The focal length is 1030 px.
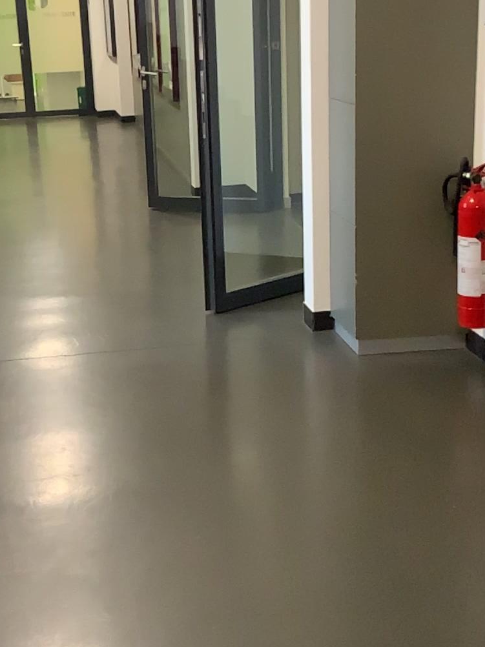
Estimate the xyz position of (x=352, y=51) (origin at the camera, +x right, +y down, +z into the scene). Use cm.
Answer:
(44, -110, 413)

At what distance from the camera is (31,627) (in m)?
2.61

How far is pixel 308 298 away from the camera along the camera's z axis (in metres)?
4.93

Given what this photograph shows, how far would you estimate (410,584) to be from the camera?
110 inches

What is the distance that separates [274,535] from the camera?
3041 millimetres

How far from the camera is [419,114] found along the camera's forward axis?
4226 millimetres

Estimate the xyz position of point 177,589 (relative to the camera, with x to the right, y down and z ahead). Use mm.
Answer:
(-174, 707, 2777)

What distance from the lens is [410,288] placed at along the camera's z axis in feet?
14.6

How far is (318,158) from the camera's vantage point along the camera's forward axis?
4498 mm

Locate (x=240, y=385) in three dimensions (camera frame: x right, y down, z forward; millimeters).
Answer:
(-9, 252, 4212)

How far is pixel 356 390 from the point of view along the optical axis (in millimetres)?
4163

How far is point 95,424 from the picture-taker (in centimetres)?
384
